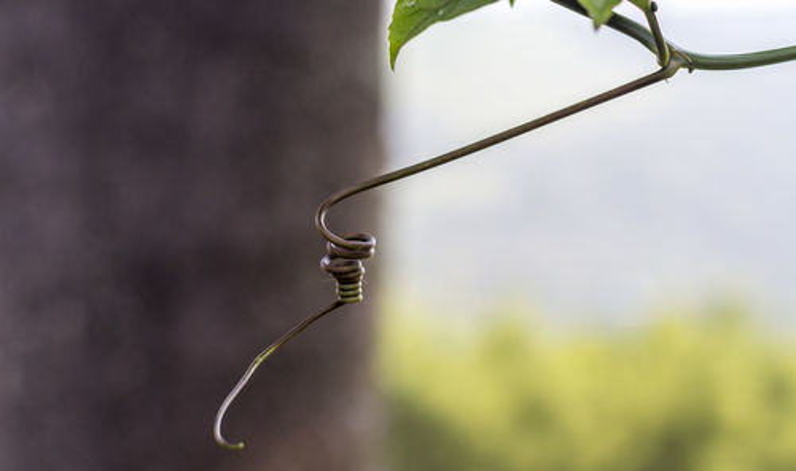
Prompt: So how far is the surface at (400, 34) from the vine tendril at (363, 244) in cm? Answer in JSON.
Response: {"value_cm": 3.8}

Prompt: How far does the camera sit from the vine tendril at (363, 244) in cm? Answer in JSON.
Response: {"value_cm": 23.3}

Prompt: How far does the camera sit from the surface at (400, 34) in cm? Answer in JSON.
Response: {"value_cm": 21.1}

